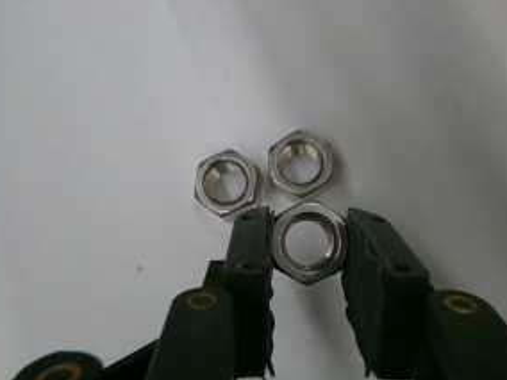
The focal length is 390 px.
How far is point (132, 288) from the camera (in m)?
0.133
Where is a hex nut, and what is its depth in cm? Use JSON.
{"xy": [307, 211], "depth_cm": 10.2}
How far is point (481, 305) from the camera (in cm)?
6.9
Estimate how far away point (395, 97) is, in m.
0.134
